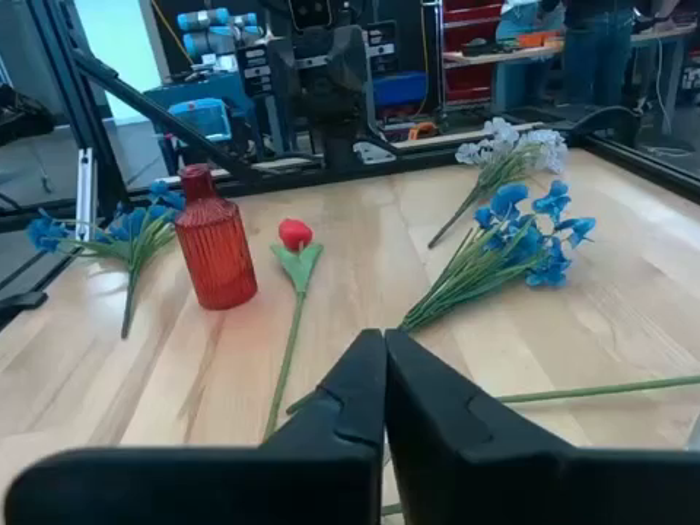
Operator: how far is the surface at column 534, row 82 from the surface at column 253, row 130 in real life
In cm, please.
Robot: 176.3
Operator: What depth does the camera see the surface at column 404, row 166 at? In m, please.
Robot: 0.737
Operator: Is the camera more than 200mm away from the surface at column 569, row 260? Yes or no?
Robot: Yes
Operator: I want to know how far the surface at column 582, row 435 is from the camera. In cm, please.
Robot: 26.8
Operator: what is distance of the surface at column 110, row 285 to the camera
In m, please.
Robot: 0.514
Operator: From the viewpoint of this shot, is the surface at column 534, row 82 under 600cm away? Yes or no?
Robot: Yes
